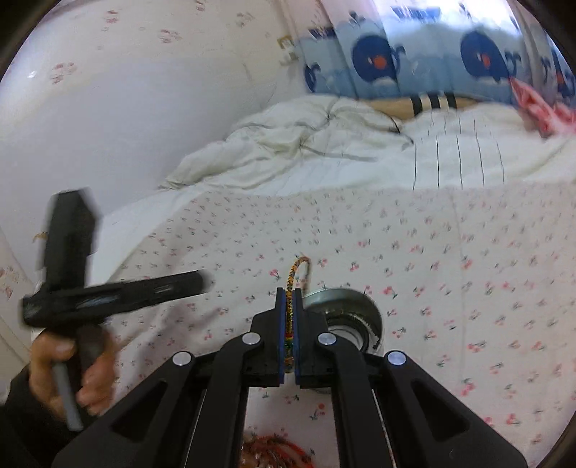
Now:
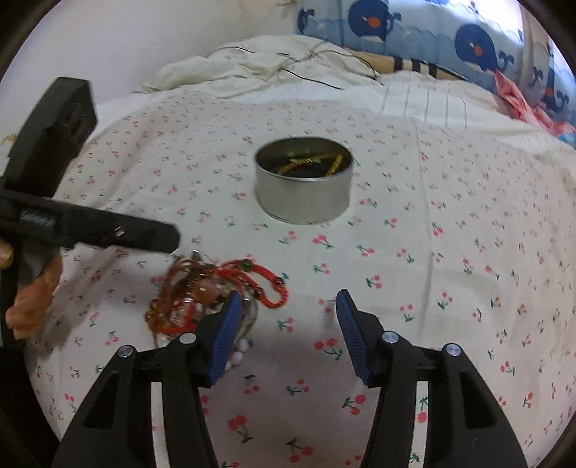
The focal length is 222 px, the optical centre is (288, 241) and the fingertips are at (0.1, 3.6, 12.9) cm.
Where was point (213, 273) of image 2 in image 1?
[252, 445]
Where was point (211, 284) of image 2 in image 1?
[250, 460]
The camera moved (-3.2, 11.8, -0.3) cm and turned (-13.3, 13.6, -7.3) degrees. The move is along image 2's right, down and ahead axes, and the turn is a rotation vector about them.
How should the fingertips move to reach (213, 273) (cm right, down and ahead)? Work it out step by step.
Same point in image 1: (252, 445)
Lens distortion: too large to triangulate
Estimated depth ~ 15.6 cm
Right of the camera ~ -5.6 cm
Down from the camera ~ 2.4 cm
Offset = (right, down, depth) - fingertips = (-5.6, 2.4, 15.6) - (0.1, 3.6, 12.9) = (-5.7, -1.2, 2.7) cm
Between the fingers? no
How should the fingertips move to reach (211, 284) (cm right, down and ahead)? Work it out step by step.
Same point in image 1: (250, 460)
Lens distortion: too large to triangulate
Estimated depth ~ 14.5 cm
Right of the camera ~ -5.3 cm
Down from the camera ~ 3.0 cm
Offset = (right, down, depth) - fingertips = (-5.3, 3.0, 14.5) - (0.1, 3.6, 12.9) = (-5.4, -0.6, 1.6) cm
Between the fingers? no
